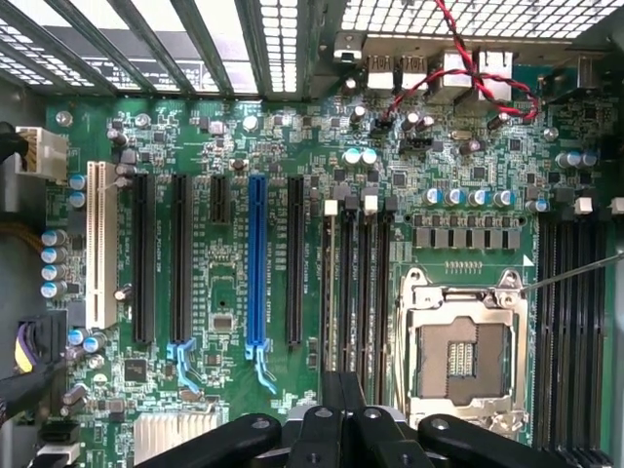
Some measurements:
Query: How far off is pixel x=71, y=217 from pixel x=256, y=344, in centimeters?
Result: About 12.0 centimeters, straight-line.
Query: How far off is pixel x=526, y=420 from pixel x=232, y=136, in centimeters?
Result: About 23.1 centimeters, straight-line.
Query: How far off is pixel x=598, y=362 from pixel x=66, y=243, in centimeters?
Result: About 30.5 centimeters, straight-line.
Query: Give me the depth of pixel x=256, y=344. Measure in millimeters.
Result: Roughly 202 millimeters from the viewpoint.
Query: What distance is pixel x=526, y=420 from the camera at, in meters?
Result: It's about 0.217 meters away.
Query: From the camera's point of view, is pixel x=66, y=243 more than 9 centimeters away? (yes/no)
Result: Yes
